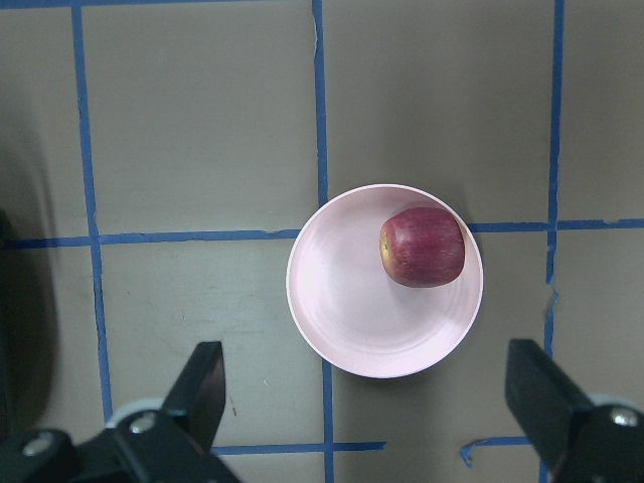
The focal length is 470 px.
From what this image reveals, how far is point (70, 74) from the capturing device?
1.551 feet

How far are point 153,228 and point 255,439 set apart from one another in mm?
254

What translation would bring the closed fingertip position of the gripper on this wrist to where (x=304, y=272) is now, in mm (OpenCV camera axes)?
(-38, -5, 327)

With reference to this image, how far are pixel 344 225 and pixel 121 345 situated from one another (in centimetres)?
27.2

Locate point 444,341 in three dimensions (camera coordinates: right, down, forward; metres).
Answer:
(0.118, 0.106, 0.487)

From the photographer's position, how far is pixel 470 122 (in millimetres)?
482

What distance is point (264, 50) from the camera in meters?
0.473

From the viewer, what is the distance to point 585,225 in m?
0.495

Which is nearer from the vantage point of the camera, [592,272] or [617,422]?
[617,422]

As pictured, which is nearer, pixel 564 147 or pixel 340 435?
pixel 564 147

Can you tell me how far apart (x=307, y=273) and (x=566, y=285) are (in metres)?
0.276

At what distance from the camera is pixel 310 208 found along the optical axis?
1.610 ft

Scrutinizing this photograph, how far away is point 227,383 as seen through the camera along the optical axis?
0.511 metres

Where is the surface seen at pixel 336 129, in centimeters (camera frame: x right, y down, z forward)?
(0.6, -11.3, 48.2)

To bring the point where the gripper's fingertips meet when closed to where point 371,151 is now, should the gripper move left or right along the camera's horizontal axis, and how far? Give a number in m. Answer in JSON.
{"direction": "right", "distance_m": 0.031}

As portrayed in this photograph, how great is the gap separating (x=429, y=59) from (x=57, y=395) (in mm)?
530

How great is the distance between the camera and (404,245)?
418 millimetres

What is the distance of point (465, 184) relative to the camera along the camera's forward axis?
0.489 m

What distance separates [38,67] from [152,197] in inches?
6.70

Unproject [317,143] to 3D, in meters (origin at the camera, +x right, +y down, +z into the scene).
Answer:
(-0.013, -0.099, 0.484)

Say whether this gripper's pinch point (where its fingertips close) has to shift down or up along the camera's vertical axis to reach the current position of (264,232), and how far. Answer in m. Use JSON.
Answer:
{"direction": "up", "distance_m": 0.046}

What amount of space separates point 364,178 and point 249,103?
141 millimetres

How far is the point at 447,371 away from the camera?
20.12 inches

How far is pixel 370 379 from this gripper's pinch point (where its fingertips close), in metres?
0.371
